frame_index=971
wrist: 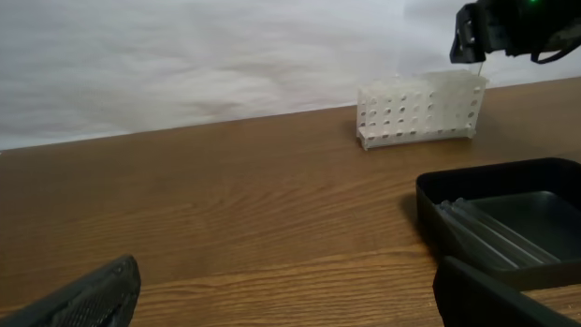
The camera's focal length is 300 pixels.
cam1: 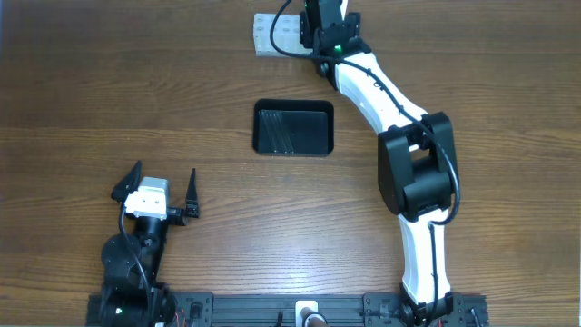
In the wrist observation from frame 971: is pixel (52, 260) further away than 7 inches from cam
yes

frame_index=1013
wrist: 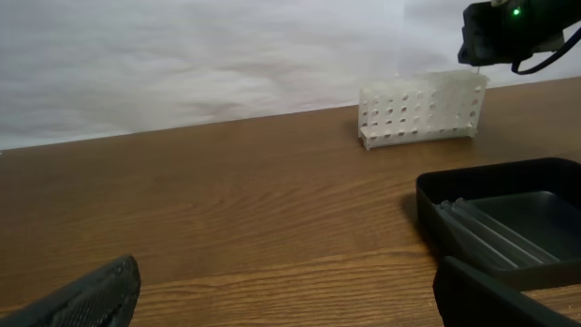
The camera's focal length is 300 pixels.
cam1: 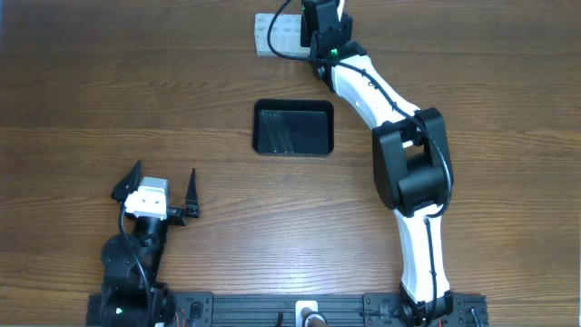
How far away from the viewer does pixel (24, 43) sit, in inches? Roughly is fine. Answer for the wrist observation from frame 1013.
about 21 inches

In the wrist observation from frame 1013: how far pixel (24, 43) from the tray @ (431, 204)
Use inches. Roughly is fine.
about 27 inches

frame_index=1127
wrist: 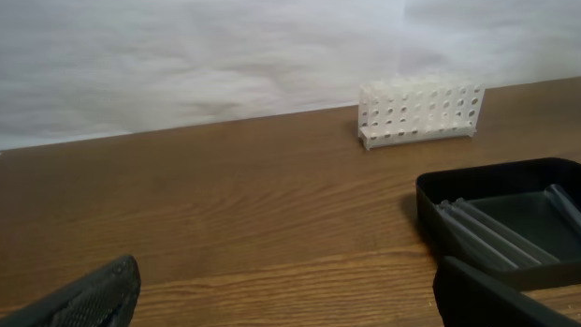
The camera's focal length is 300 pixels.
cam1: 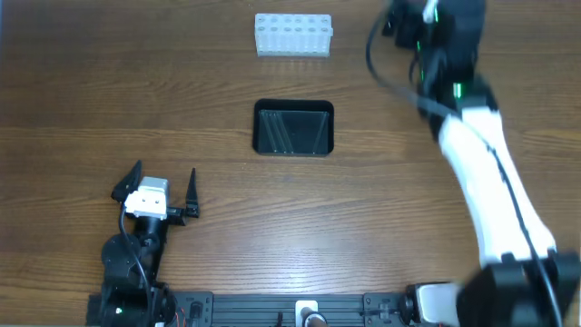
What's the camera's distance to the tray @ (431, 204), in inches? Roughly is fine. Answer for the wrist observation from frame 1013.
about 12 inches

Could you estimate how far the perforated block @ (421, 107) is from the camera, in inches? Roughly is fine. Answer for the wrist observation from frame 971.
about 18 inches

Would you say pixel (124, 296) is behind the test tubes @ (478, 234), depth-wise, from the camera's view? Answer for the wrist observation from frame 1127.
no

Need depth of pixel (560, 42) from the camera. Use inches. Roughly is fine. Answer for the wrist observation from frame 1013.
about 12 inches

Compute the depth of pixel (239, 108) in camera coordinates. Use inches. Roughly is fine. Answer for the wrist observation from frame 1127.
about 24 inches

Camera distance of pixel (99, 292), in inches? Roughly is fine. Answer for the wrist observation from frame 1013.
about 3 inches

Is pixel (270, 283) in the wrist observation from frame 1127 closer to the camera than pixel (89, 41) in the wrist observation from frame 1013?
yes

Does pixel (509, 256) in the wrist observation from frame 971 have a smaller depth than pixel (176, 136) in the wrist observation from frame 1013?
yes

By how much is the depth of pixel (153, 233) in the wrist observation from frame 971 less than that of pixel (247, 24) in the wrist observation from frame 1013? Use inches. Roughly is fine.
7 inches

